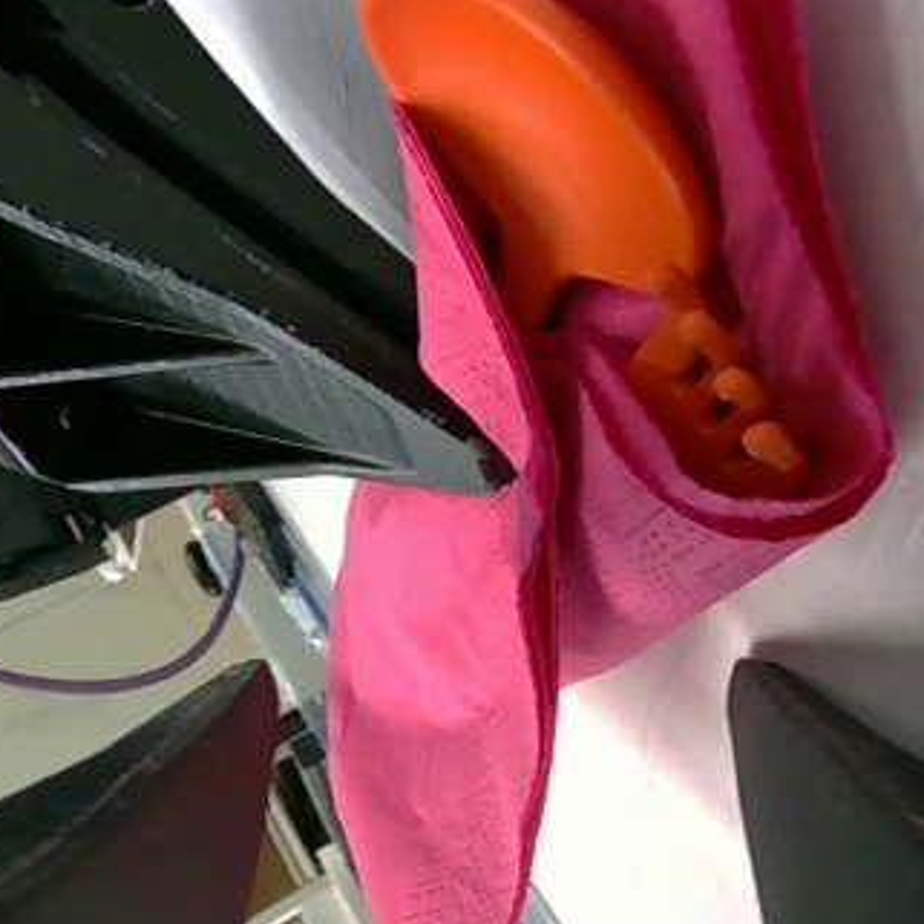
To line the gripper up with the orange spoon at (519, 96), it needs to move 0.2 cm to the right.
Depth-wise, along the approach, the orange spoon at (519, 96) lies in front of the fingers by 2.0 cm.
